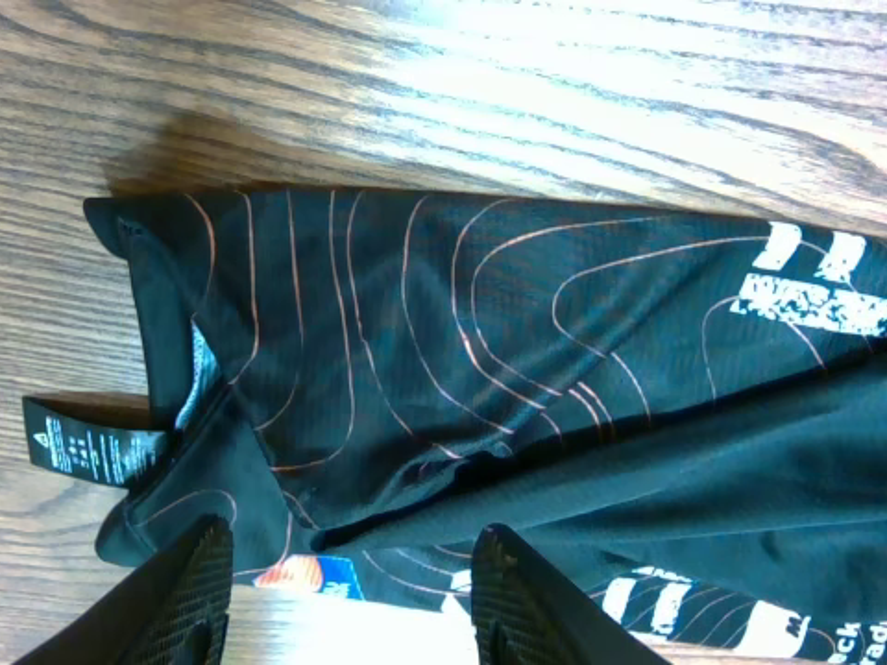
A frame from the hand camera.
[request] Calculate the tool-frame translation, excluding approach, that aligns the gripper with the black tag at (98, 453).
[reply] Left by 8.5 centimeters, down by 5.0 centimeters.
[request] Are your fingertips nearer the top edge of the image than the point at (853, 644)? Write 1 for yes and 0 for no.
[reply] 1.
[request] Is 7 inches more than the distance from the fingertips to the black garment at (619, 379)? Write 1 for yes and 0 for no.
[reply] 1
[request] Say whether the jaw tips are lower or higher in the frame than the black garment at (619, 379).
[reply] Lower.
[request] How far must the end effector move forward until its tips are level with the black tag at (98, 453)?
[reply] 8.9 centimeters.
